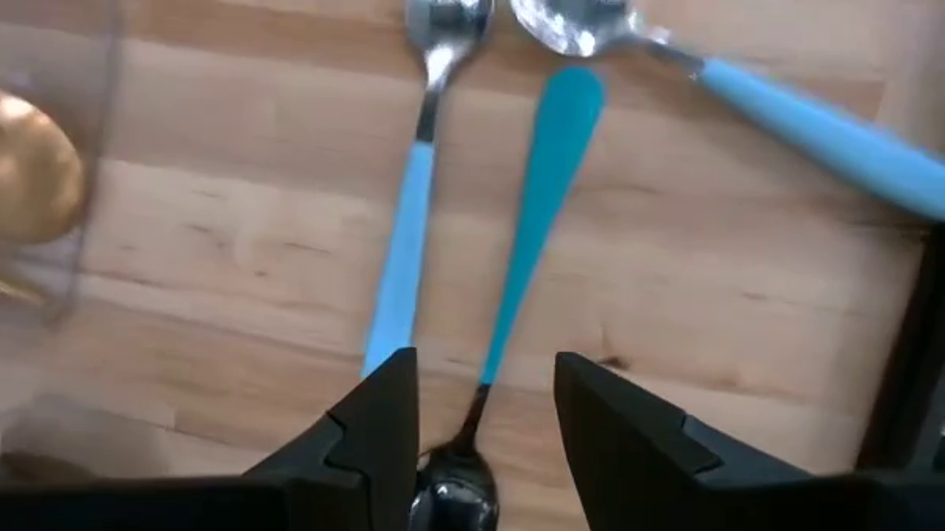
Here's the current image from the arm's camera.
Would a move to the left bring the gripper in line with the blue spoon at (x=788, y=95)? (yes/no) No
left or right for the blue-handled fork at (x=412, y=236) The answer is left.
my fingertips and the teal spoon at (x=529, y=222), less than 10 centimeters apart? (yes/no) Yes
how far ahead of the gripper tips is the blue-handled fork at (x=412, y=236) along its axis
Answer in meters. Close to 0.081 meters.
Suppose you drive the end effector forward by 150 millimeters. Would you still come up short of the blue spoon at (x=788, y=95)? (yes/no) No
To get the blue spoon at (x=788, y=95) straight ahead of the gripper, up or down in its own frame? Move up.
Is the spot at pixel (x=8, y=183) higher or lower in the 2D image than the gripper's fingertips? The spot at pixel (x=8, y=183) is higher in the 2D image.
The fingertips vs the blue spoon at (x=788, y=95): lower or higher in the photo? In the photo, the fingertips appear lower than the blue spoon at (x=788, y=95).
